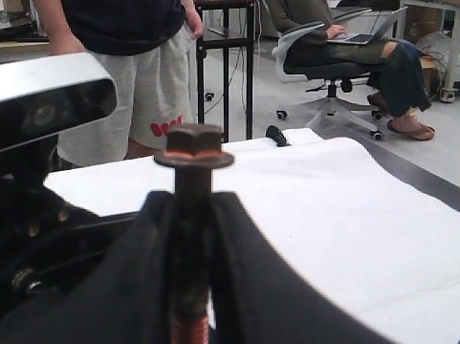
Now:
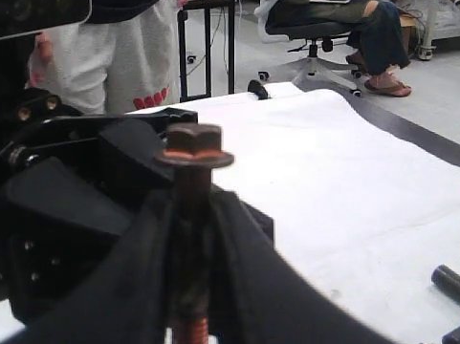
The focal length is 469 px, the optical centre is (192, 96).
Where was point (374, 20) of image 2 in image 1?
[393, 61]
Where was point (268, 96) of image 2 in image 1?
[286, 143]
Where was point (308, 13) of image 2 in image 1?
[326, 54]
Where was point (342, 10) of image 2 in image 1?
[361, 50]
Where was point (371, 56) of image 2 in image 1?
[391, 98]
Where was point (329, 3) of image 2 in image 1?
[347, 44]
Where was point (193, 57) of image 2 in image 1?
[211, 95]
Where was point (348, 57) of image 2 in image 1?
[369, 97]
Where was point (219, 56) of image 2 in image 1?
[237, 94]
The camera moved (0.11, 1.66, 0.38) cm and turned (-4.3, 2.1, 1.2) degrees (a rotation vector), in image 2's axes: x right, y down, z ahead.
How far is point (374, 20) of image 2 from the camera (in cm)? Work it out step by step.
In image 1: (393, 61)
Lens distortion: small
With the camera's turn undone = (393, 61) rotated by (4.3, -2.1, -1.2) degrees = (373, 22)
Disparity in y = 22 - 20 = 2 px, too small to triangulate
Depth by eye ~ 256.0 cm
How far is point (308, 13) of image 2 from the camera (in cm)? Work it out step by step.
In image 1: (326, 54)
Lens distortion: small
With the camera's turn undone = (326, 54) rotated by (4.3, -2.1, -1.2) degrees = (308, 16)
Disparity in y = 16 - 13 = 3 px, too small to triangulate
Depth by eye ~ 260.6 cm
